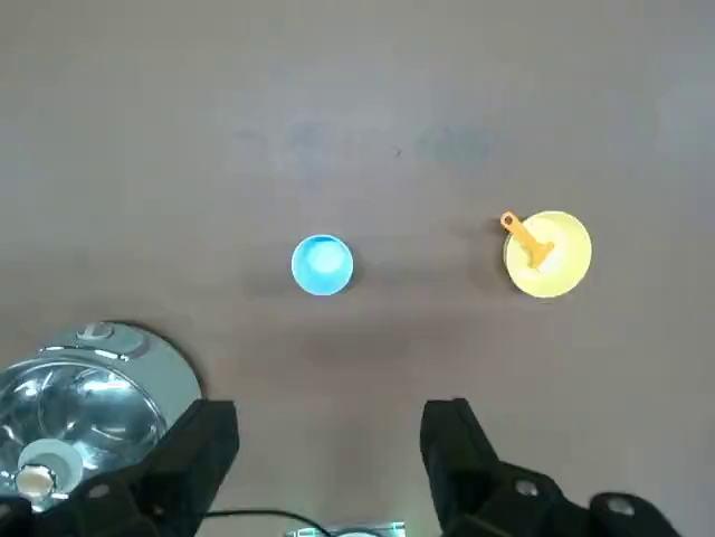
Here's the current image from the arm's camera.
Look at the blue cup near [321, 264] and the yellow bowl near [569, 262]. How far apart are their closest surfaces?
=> 0.20 m
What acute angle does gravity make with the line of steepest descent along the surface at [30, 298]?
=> 90 deg
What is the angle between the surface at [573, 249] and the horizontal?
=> 67 deg
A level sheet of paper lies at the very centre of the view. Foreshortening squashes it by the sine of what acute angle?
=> 80 deg
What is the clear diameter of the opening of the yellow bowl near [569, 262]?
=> 0.11 m
